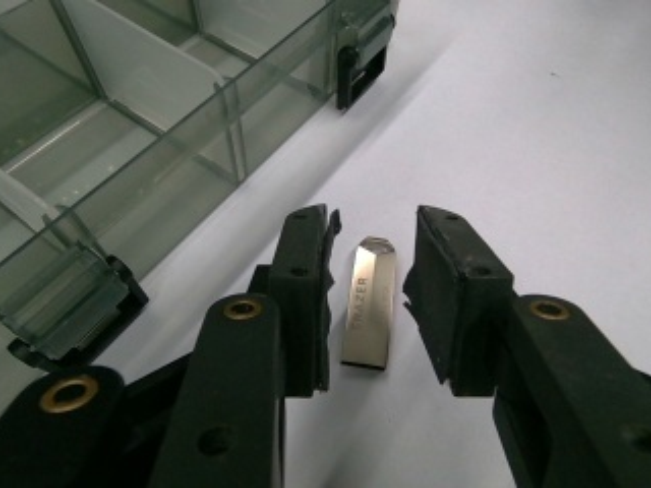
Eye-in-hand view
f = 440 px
the spot at pixel <517, 118>-the little metal stick @ <369, 306> closer to camera:
little metal stick @ <369, 306>
closest to lens, the spot at pixel <180, 224> or the box @ <66, 151>:
spot at pixel <180, 224>
the spot at pixel <342, 356> depth from viewpoint (inches):
5
the spot at pixel <316, 301> depth estimate (inches):
3
camera depth of the spot at pixel <464, 399> (inches):
4
the spot at pixel <599, 114> to the little metal stick @ <369, 306> straight line (inches):
5
the spot at pixel <599, 114> depth estimate (inches):
7
